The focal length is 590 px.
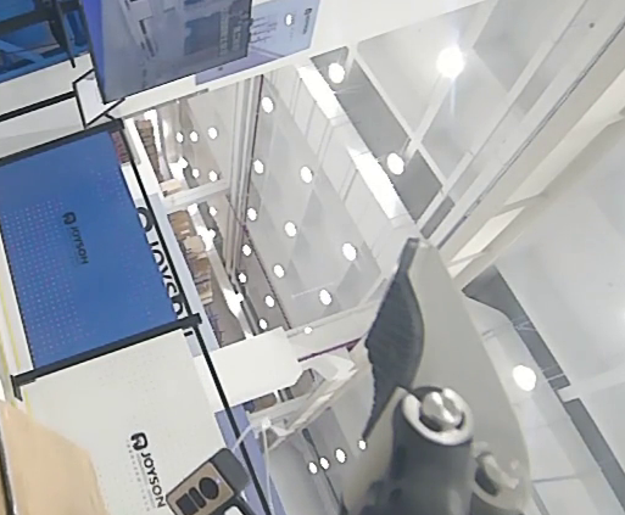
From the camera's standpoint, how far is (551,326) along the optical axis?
6273mm

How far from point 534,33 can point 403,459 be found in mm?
5447

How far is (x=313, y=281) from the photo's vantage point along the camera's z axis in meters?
6.67

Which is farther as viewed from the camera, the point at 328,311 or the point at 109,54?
the point at 328,311

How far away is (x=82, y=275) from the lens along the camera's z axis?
11.178 ft

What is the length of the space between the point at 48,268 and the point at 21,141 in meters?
0.92

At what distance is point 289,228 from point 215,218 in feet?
2.92

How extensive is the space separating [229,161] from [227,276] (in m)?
1.21

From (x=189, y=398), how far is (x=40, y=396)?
846mm

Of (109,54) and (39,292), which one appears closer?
(109,54)

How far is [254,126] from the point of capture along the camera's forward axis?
19.817 feet

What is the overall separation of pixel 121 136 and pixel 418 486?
4.01 m

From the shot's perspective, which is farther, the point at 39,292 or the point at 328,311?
the point at 328,311

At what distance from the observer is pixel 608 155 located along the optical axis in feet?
17.69

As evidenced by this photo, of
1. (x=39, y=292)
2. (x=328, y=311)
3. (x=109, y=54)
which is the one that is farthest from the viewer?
(x=328, y=311)

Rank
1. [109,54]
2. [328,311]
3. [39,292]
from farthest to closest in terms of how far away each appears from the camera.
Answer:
[328,311] > [39,292] > [109,54]

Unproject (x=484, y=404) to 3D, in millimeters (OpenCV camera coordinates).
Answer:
(24, 21, 95)

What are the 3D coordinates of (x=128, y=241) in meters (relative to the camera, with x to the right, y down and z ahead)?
(-1.118, -0.091, 3.542)

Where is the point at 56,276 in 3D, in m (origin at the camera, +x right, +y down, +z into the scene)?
(-1.541, 0.135, 3.385)

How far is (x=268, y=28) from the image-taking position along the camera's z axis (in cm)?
361.8

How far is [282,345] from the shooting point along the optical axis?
6.06 m

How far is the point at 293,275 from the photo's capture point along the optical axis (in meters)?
6.63

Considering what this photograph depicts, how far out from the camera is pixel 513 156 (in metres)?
5.47
